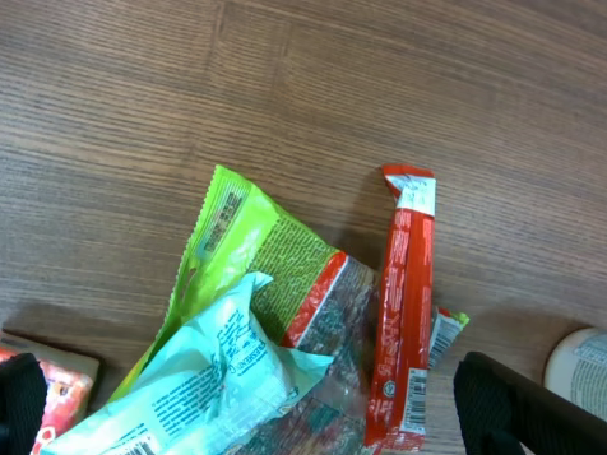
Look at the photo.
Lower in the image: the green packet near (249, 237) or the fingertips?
the fingertips
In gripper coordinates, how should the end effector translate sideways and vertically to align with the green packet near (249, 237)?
left 1mm; down 24mm
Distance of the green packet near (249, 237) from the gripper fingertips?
120mm
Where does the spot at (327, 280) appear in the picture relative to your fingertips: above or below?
above
